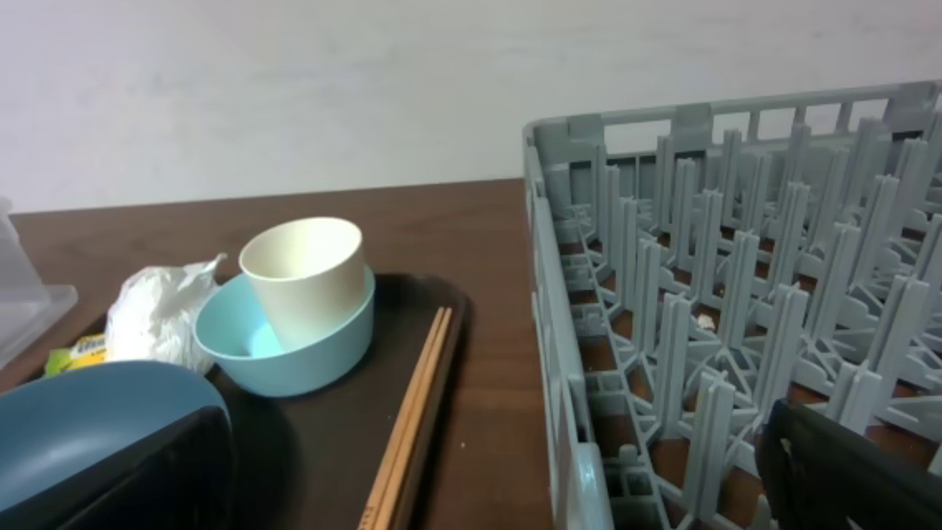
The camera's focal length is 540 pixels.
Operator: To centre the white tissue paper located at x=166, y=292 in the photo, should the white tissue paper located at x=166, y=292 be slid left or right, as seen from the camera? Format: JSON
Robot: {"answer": "right"}
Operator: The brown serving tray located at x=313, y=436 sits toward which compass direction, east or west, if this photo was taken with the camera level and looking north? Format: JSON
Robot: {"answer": "west"}
